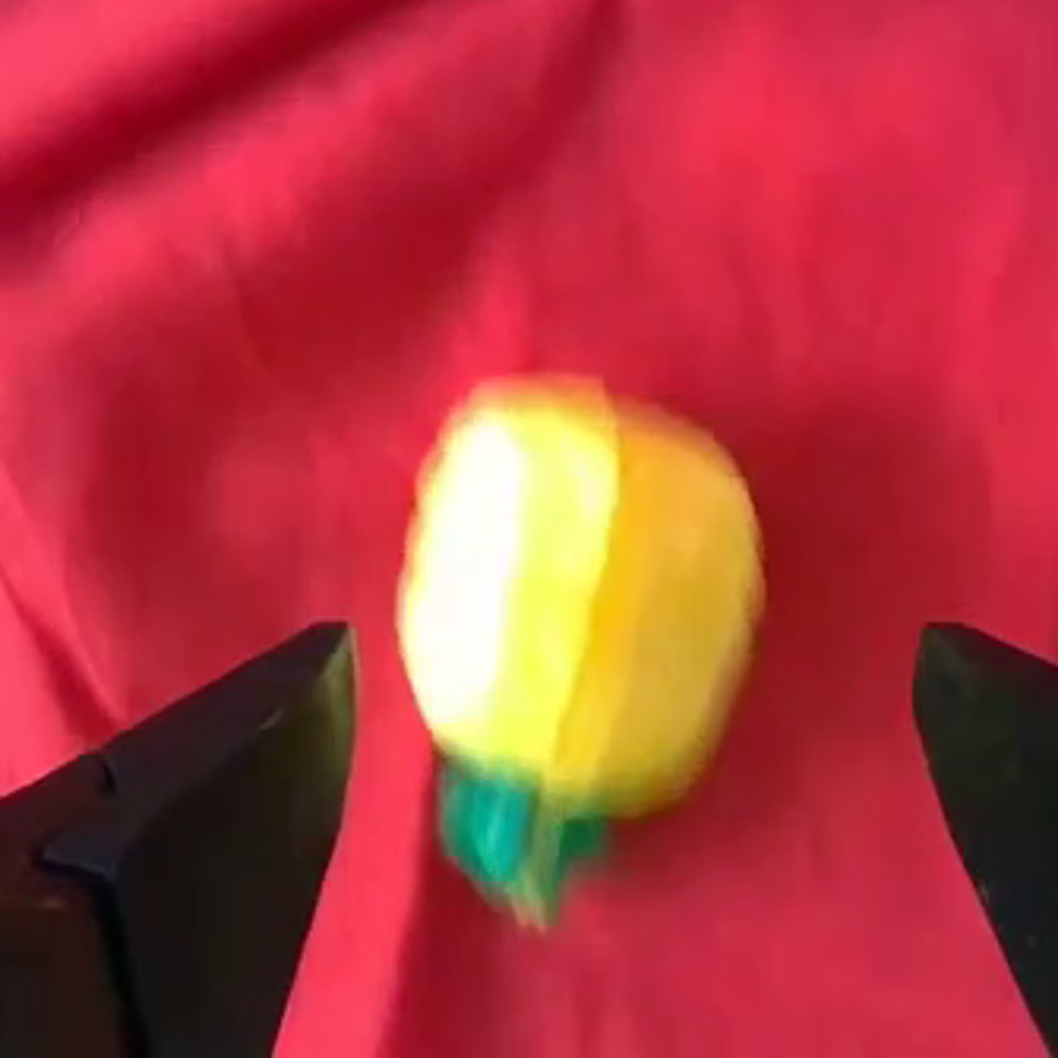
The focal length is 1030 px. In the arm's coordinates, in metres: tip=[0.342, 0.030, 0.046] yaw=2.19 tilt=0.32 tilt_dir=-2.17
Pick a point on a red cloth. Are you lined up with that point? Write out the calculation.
Red cloth: at (23, 301)
Spot straight below the gripper: (664, 643)
Gap right in the picture ≈ -0.097 m
Gap up in the picture ≈ 0.047 m
Picture right, in the arm's axes = (cos(yaw), sin(yaw)) = (cos(2.19), sin(2.19)) = (-0.580, 0.814)
Picture up, in the arm's axes = (-sin(yaw), cos(yaw)) = (-0.814, -0.580)
Move = gap right × picture right + gap up × picture up = -0.097 × (-0.580, 0.814) + 0.047 × (-0.814, -0.580) = (0.018, -0.106) m
New position = tip + move = (0.342, 0.030) + (0.018, -0.106) = (0.360, -0.076) m
Distance to move = √(0.018² + (-0.106)²) = 0.108 m
Lined up (within 0.02 m)? 0.108 ≥ 0.02, so no
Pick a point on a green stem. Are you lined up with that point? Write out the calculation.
Green stem: at (506, 829)
Spot straight below the gripper: (664, 643)
Gap right in the picture ≈ -0.023 m
Gap up in the picture ≈ -0.030 m
Picture right, in the arm's axes = (cos(yaw), sin(yaw)) = (cos(2.19), sin(2.19)) = (-0.580, 0.814)
Picture up, in the arm's axes = (-sin(yaw), cos(yaw)) = (-0.814, -0.580)
Move = gap right × picture right + gap up × picture up = -0.023 × (-0.580, 0.814) + (-0.030) × (-0.814, -0.580) = (0.038, -0.001) m
New position = tip + move = (0.342, 0.030) + (0.038, -0.001) = (0.380, 0.029) m
Distance to move = √(0.038² + (-0.001)²) = 0.038 m
Lined up (within 0.02 m)? 0.038 ≥ 0.02, so no
